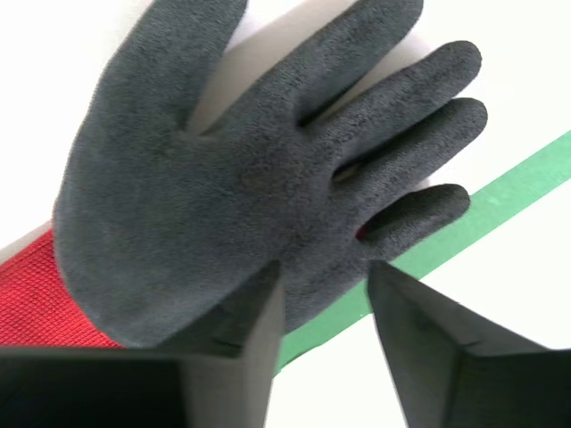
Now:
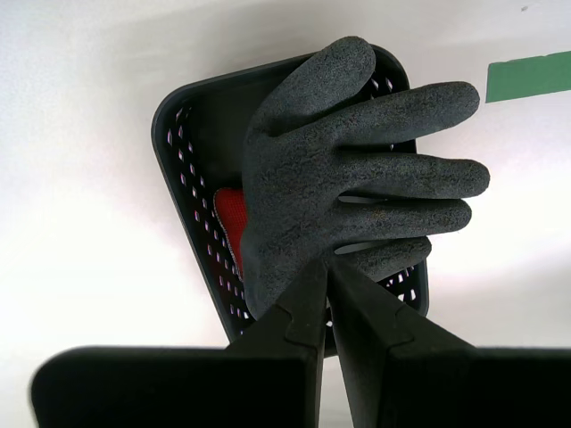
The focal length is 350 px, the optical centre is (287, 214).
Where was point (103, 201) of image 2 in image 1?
out of view
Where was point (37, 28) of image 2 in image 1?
out of view
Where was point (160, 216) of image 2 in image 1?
out of view
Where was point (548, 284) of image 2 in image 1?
out of view
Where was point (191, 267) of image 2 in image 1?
out of view
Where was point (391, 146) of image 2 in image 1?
moved
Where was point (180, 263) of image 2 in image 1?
out of view
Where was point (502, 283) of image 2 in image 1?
out of view
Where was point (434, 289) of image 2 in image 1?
out of view
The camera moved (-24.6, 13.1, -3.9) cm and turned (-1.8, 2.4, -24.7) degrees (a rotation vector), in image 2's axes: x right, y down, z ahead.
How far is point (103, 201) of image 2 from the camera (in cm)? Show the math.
Same point in image 1: out of view, so can't triangulate
Depth by eye ≈ 24.2 cm
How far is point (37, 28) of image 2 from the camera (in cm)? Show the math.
Same point in image 1: out of view, so can't triangulate
Depth by eye ≈ 20.3 cm
